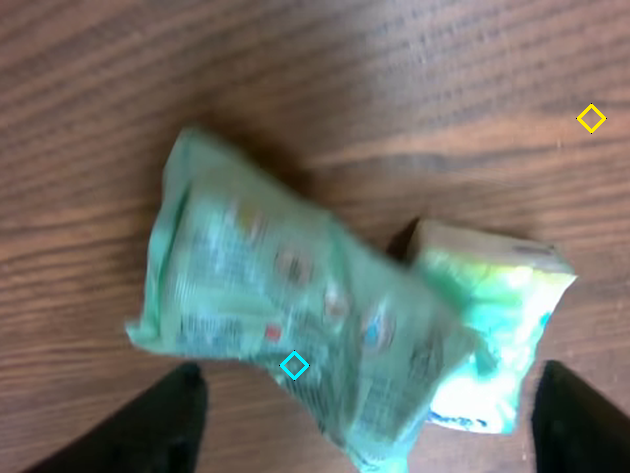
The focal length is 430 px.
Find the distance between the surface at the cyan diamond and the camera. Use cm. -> Roughly 13.8cm.
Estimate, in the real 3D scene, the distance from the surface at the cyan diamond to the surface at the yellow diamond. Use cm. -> Roughly 13.2cm.
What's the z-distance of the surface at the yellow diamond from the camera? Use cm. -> Roughly 14.1cm.
